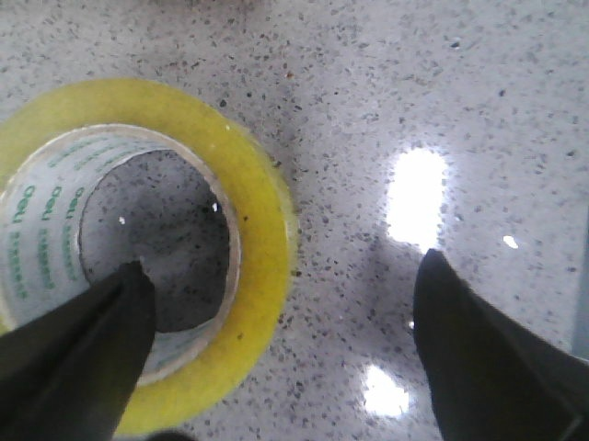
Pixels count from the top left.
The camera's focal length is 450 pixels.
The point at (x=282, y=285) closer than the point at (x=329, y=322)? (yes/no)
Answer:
yes
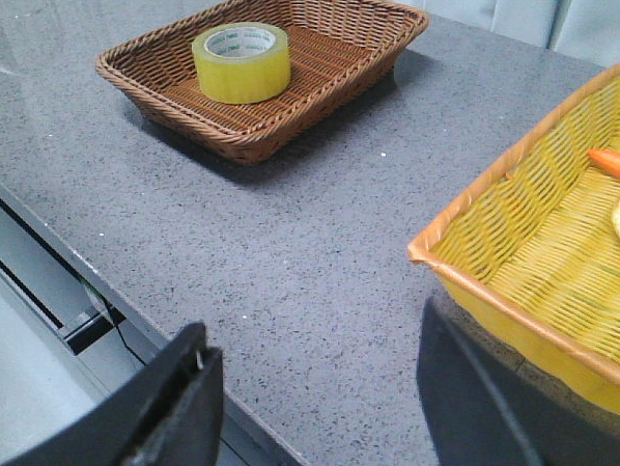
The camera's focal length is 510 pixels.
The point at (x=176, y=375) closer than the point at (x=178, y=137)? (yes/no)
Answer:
yes
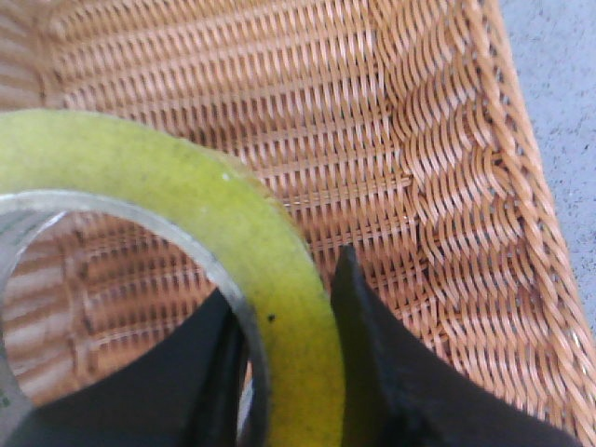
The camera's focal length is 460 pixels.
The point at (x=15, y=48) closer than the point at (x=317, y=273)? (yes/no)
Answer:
no
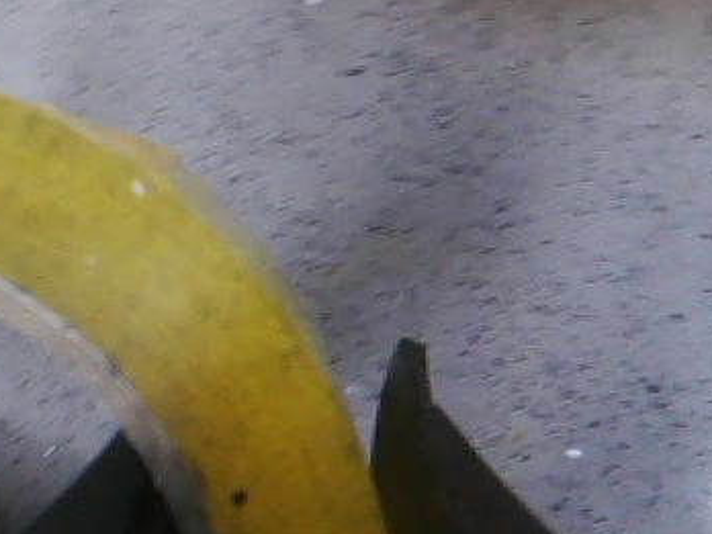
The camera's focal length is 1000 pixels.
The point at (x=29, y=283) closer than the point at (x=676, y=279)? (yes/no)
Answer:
yes
